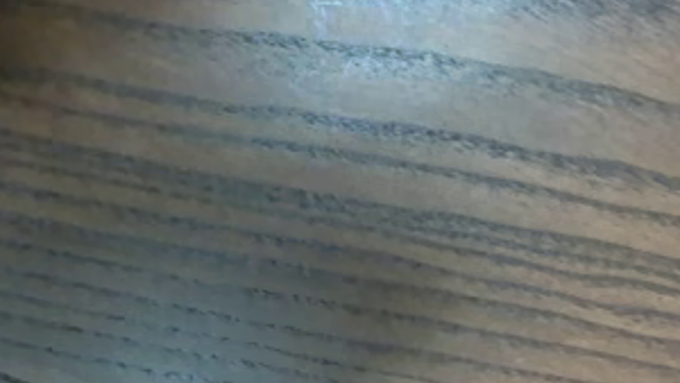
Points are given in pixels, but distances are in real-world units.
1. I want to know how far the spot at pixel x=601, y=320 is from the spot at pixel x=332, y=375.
Around 6.6 cm.
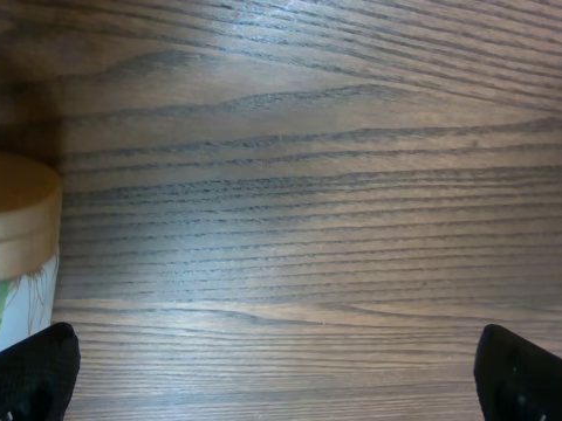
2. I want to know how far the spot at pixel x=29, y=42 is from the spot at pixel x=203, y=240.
Around 10.2 cm.
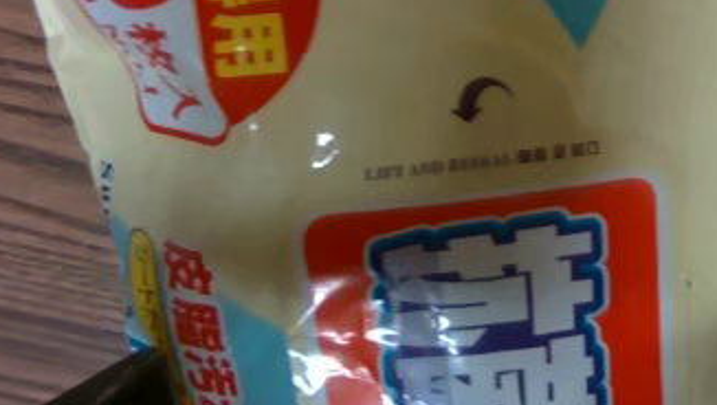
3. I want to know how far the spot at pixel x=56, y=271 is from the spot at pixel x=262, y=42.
Around 8.5 cm.
